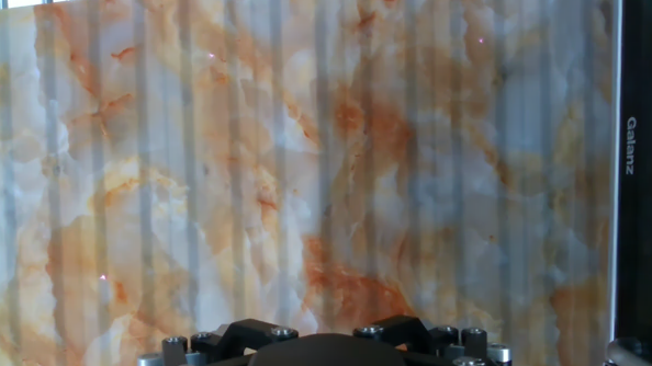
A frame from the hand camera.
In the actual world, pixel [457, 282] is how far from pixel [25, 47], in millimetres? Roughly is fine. 446 mm.
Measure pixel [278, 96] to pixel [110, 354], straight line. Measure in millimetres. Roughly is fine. 280 mm.
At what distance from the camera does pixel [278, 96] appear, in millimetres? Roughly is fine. 453 mm.
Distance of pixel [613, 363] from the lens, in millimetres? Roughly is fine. 377 mm.
